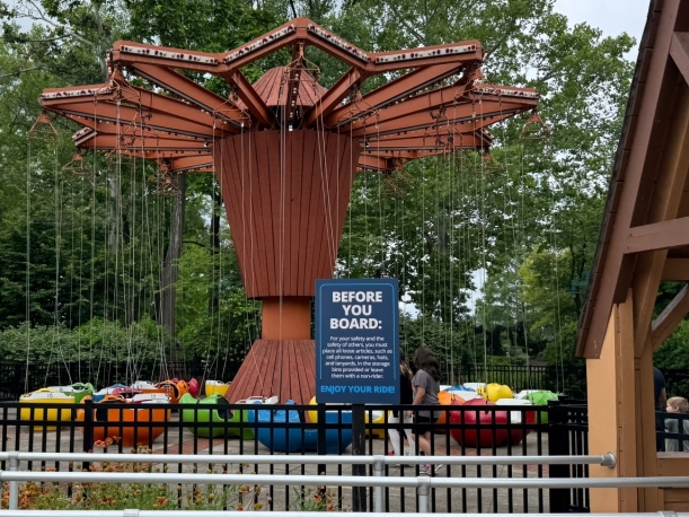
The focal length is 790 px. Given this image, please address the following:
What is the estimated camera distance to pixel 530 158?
31.0m

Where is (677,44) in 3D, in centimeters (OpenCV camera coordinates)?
(186, -121, 474)

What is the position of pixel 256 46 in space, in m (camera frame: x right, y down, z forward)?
(-1.25, -2.98, 11.11)

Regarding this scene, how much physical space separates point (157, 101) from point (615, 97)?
23.6 meters

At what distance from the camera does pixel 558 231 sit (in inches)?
1241

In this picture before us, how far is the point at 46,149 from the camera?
3524 centimetres

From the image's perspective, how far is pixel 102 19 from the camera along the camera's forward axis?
27286mm

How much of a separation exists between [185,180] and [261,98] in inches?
662

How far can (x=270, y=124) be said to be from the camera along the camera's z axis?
1427 cm

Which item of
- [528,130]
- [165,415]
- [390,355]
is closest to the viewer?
[165,415]

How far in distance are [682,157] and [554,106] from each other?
91.8ft

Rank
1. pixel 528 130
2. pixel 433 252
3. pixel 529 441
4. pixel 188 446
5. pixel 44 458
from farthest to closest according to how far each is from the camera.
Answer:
1. pixel 433 252
2. pixel 528 130
3. pixel 529 441
4. pixel 188 446
5. pixel 44 458

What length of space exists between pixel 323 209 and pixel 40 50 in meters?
19.0

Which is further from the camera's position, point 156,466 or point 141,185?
point 141,185

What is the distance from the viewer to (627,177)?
5.20 meters

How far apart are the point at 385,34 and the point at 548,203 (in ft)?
30.2

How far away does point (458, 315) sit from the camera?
29.2 m

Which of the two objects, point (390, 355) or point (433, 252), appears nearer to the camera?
point (390, 355)

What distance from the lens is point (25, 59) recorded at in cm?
3207

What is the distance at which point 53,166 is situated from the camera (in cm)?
3486

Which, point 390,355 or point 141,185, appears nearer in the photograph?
point 390,355

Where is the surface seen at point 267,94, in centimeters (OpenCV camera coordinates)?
(-143, -304, 1457)

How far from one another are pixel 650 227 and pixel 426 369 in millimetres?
6088
